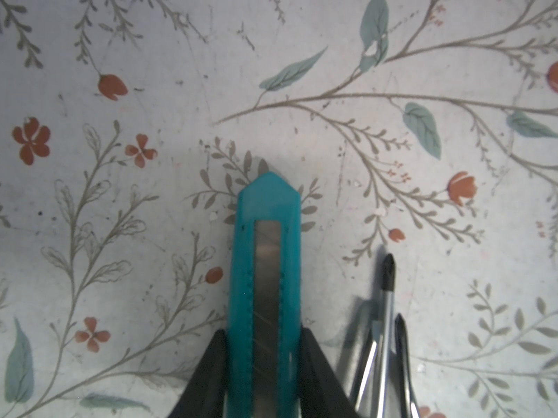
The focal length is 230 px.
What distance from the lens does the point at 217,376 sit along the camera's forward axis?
0.226ft

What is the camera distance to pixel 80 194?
0.09 metres

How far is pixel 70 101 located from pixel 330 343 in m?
0.14

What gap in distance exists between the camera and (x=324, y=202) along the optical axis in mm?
97

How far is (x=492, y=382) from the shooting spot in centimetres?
10.4

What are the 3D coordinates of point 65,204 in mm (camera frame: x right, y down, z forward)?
(-89, -2, 91)

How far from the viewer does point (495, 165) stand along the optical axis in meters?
0.10

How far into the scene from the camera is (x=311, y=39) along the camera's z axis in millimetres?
94

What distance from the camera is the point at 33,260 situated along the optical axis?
0.09 m

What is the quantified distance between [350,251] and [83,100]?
0.403ft

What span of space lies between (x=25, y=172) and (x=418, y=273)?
16.6cm

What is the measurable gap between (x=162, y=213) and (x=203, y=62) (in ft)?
0.19

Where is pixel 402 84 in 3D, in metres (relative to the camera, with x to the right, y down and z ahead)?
(0.048, -0.046, 0.096)

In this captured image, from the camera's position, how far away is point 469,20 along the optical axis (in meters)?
0.10

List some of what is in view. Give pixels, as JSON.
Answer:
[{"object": "teal cutter", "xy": [268, 202]}]
